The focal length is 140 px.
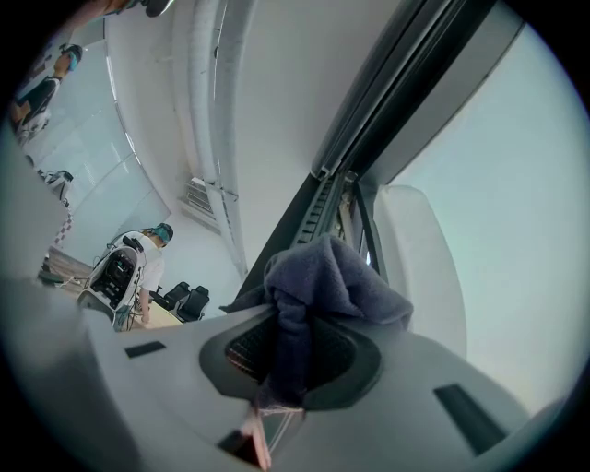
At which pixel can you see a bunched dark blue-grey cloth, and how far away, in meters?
(324, 277), 0.081 meters

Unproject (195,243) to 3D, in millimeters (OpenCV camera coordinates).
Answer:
(-2769, 213, 3341)

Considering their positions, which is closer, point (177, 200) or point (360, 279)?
point (360, 279)

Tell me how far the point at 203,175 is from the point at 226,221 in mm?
715

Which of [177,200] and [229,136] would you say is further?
[177,200]

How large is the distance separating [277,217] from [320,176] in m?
0.394

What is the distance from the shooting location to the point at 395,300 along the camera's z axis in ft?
0.233

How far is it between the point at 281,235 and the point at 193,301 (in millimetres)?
3654

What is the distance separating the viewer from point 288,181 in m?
0.427

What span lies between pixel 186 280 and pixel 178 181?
2602 millimetres

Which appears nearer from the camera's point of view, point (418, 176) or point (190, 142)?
point (418, 176)

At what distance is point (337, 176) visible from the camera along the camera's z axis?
8.68 inches

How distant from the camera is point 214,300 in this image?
2.855 metres

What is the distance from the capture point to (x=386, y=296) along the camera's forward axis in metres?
0.072

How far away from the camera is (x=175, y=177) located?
2763mm

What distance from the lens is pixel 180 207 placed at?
3.541 metres

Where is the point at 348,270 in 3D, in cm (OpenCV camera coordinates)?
(3.2, 2.1, 8.2)

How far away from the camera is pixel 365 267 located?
81 millimetres
